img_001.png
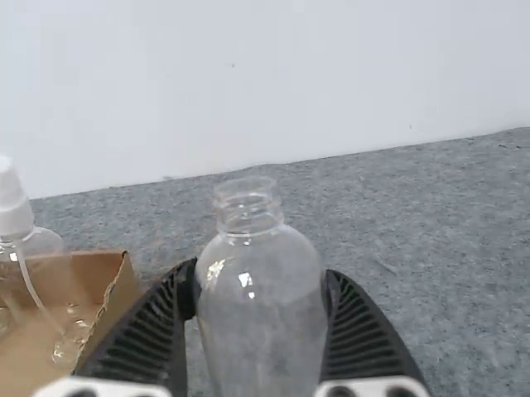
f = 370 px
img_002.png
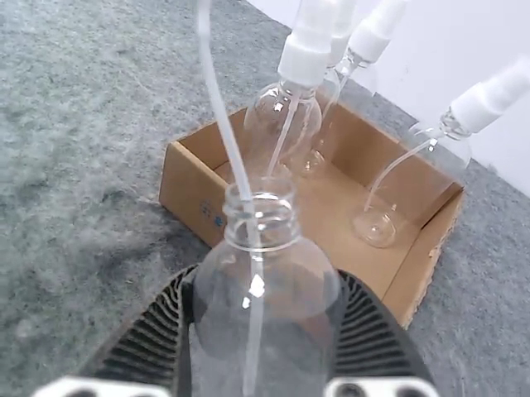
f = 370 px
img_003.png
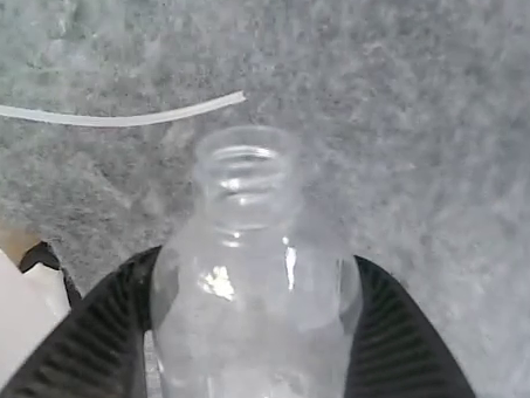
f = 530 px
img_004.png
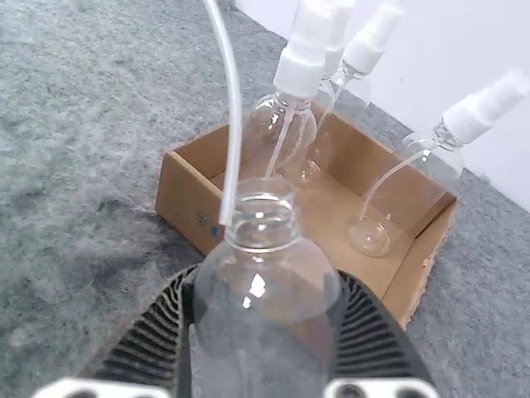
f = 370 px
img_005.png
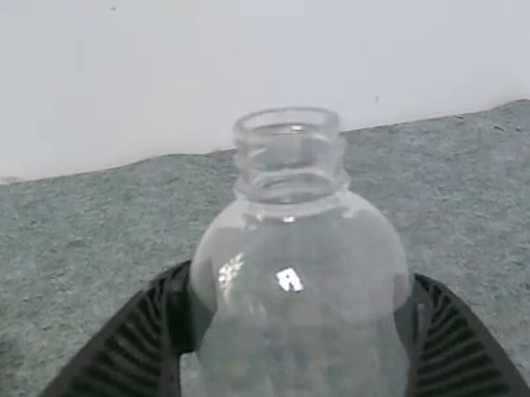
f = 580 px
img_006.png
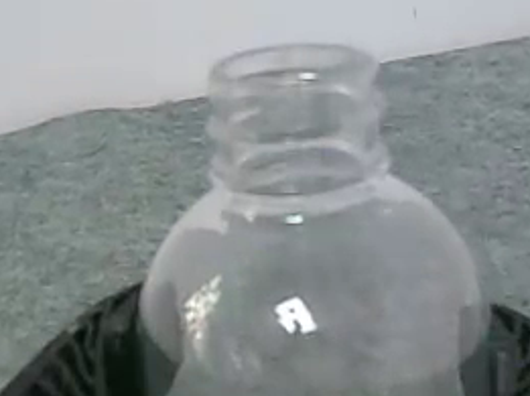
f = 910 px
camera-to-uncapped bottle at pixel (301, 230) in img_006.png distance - 115mm.
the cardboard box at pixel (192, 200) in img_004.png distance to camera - 214mm.
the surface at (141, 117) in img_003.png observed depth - 171mm.
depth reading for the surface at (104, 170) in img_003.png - 178mm.
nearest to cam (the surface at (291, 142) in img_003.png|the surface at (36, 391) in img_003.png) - The surface at (36, 391) in img_003.png.
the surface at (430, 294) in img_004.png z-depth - 282mm.
